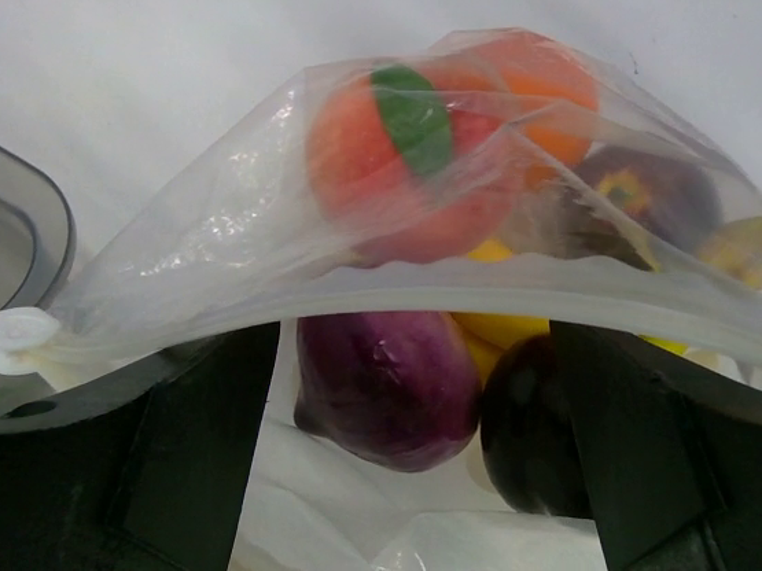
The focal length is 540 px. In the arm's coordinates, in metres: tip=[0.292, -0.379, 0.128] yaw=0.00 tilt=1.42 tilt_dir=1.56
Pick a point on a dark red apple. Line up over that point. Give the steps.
Dark red apple: pixel (390, 386)
Going straight down, the gripper lands at: (393, 419)
Offset right in the image ≈ -0.008 m
Offset up in the image ≈ -0.020 m, after correcting for the viewing angle (in raw pixels, the point is above the landing spot)
Image right, in the arm's axes = (cos(yaw), sin(yaw)) = (cos(0.00), sin(0.00)) = (1.000, 0.000)
Image up, in the arm's axes = (-sin(yaw), cos(yaw)) = (0.000, 1.000)
Move = offset right × image right + offset up × image up = -0.008 × (1.000, 0.000) + (-0.020) × (0.000, 1.000) = (-0.008, -0.020) m
New position = tip + move = (0.292, -0.379) + (-0.008, -0.020) = (0.284, -0.399) m
Distance to move = √((-0.008)² + (-0.020)²) = 0.022 m
Lined up before moving (within 0.02 m)? 0.022 ≥ 0.02, so no
